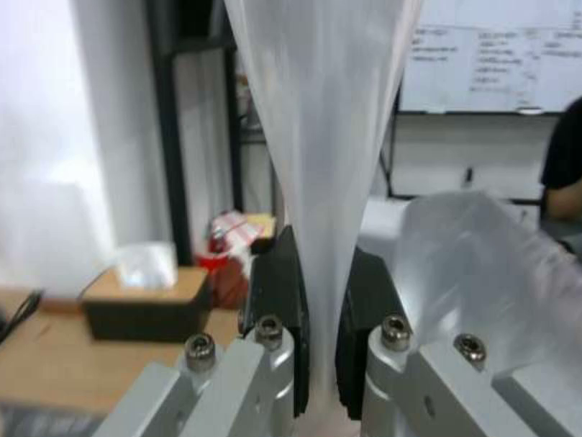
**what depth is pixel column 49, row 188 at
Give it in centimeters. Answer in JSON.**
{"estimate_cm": 66.0}

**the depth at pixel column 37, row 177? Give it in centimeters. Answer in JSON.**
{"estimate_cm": 71.8}

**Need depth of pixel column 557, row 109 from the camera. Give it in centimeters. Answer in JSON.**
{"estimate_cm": 212.6}

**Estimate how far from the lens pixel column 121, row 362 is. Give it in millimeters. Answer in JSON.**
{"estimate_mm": 628}

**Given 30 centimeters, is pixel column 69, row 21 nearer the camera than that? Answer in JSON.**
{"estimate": false}

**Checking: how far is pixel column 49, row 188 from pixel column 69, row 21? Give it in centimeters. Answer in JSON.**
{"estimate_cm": 23.3}

